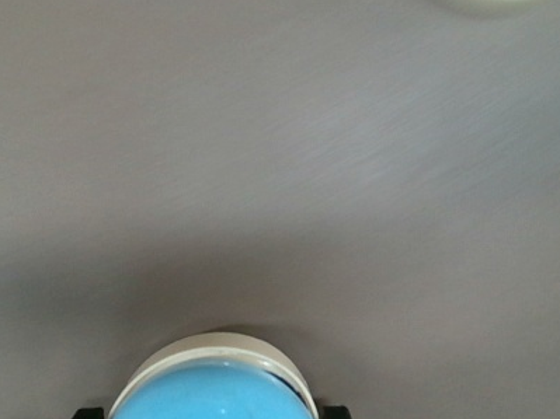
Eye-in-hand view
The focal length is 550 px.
Does the gap between the lens and the spot at pixel [425, 278] exceed 9 inches?
Answer:
no
How far back from the lens is the spot at pixel [289, 65]? No need to be exact.
Answer:
6 inches
Compute the depth of the spot at pixel [97, 209] in camera coordinates. No need to be exact.
Answer:
6 inches
Give the depth of the spot at pixel [54, 198] relative to the camera. No need to be exact.
Answer:
6 inches
